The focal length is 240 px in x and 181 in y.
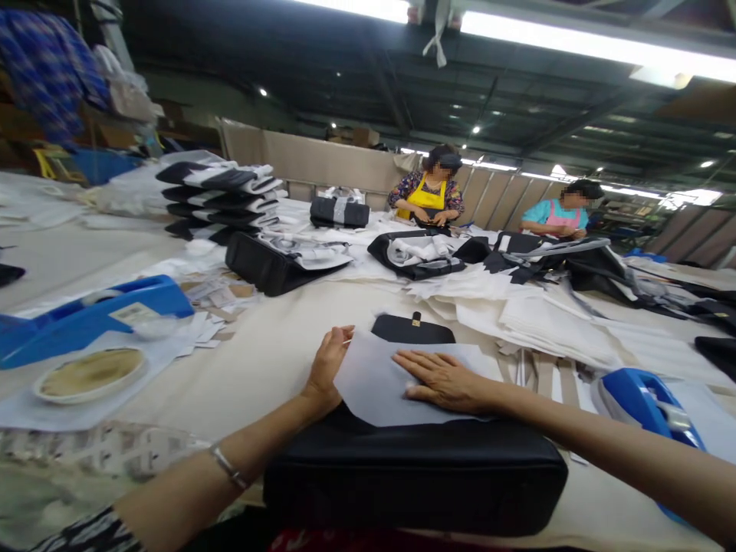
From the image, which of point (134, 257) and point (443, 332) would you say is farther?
point (134, 257)

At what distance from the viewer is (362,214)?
1148 mm

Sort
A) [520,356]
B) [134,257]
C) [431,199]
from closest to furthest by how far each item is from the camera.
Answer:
[520,356]
[134,257]
[431,199]

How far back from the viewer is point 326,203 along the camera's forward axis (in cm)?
113.5

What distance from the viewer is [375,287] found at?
0.693 m

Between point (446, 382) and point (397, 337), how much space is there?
0.593 feet

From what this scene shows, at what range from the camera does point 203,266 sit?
2.391 ft

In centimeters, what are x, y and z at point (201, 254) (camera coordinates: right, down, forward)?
(-48.9, -8.8, 81.1)

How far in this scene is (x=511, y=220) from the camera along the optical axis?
296.2cm

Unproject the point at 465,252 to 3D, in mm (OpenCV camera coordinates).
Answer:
(385, -125, 886)

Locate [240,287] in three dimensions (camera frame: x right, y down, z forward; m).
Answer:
(-0.298, 0.036, 0.634)

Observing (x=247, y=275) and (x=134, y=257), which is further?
(x=134, y=257)

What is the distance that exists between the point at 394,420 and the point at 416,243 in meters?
0.629

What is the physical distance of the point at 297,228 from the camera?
114.0cm

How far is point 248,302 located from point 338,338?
0.331m

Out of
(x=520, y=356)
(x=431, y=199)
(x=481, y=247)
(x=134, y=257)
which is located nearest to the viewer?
(x=520, y=356)

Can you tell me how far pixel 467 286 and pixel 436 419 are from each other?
1.319 ft

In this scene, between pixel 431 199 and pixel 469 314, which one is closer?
pixel 469 314

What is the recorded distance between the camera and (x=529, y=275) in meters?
0.843

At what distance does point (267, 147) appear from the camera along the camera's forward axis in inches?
116.37

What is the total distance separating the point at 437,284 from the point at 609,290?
745 mm

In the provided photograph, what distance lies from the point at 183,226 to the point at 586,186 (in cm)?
217.3

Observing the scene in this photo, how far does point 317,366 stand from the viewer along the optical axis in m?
0.331
